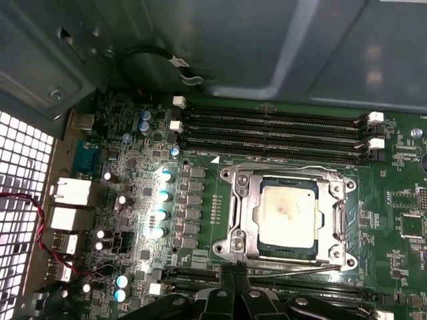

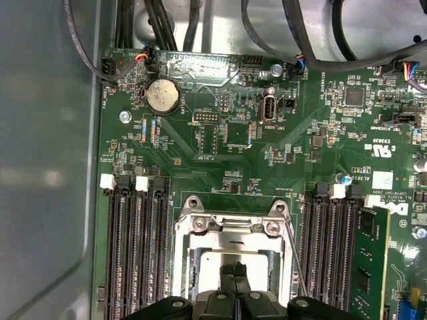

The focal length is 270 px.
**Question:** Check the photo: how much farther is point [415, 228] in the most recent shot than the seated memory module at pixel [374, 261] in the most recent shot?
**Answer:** I'd say 2.5 centimetres.

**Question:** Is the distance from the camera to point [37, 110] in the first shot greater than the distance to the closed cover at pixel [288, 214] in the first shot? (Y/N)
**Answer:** N

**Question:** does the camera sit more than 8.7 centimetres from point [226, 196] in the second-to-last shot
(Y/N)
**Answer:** Y

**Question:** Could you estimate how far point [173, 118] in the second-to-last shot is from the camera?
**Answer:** Point [173, 118] in the second-to-last shot sits about 21.3 centimetres away.

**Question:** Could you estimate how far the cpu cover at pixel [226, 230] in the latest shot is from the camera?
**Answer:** Maybe 16.4 centimetres.

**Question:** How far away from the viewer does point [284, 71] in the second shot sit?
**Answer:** The camera is 16.8 centimetres from point [284, 71] in the second shot.

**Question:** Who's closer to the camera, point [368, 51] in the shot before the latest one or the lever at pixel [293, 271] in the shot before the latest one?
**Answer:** Point [368, 51] in the shot before the latest one is the nearer one.

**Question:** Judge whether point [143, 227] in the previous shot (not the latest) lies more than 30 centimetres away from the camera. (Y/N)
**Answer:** N

